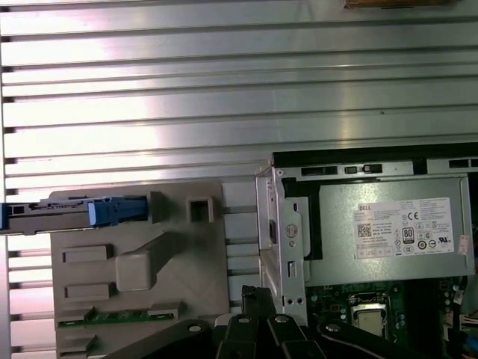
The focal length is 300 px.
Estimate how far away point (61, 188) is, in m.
0.38
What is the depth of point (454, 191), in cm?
22.6
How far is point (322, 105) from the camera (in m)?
0.39
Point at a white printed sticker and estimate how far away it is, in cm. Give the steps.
Location: (404, 227)
Edge pixels: (354, 232), (451, 224)
Apparent span = sqrt((451 - 354)^2 + (232 - 224)^2) = 97 px
Physical span ≈ 7.6 cm
Distance from the camera = focal length * physical span / apparent span = 300 * 7.6 / 97 = 23.5 cm
